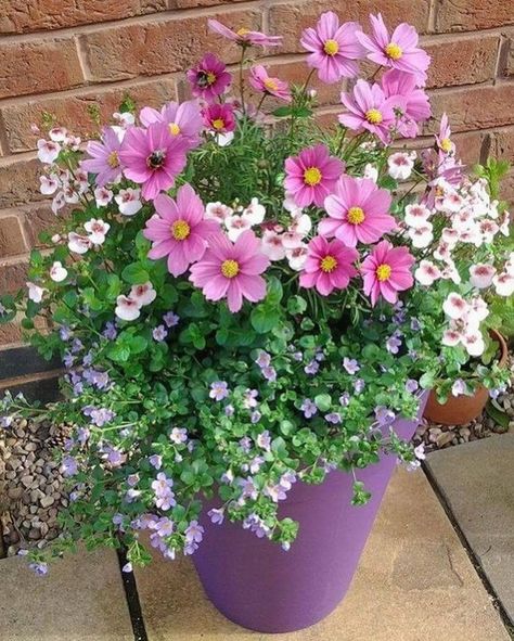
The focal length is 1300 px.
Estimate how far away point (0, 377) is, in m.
1.80
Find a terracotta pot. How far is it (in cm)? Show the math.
Pixel: (463, 402)
Endpoints: (440, 423), (506, 347)
Size in the image = sqrt((506 - 440)^2 + (423 - 347)^2) = 101 px
Actual size: about 13.9 cm
Distance from the camera = focal length * actual size / size in the image = 1300 * 13.9 / 101 = 178.9 cm
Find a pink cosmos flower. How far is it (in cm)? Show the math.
Pixel: (179, 230)
Endpoints: (174, 274), (184, 184)
Size in the image = sqrt((184 - 174)^2 + (274 - 184)^2) = 91 px
Actual size: about 8.5 cm
Distance from the camera = focal length * actual size / size in the image = 1300 * 8.5 / 91 = 121.4 cm
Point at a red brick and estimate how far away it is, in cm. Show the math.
Pixel: (158, 45)
Endpoints: (89, 60), (258, 27)
Size in the image = sqrt((258 - 89)^2 + (60 - 27)^2) = 172 px
Actual size: about 21.0 cm
Distance from the camera = focal length * actual size / size in the image = 1300 * 21.0 / 172 = 158.7 cm
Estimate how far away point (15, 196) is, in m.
1.66
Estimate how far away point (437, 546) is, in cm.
165.9
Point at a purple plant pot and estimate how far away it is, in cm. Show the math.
Pixel: (310, 556)
Endpoints: (221, 611), (425, 402)
Size in the image = sqrt((425 - 221)^2 + (611 - 402)^2) = 292 px
Actual size: about 32.9 cm
Distance from the camera = focal length * actual size / size in the image = 1300 * 32.9 / 292 = 146.5 cm
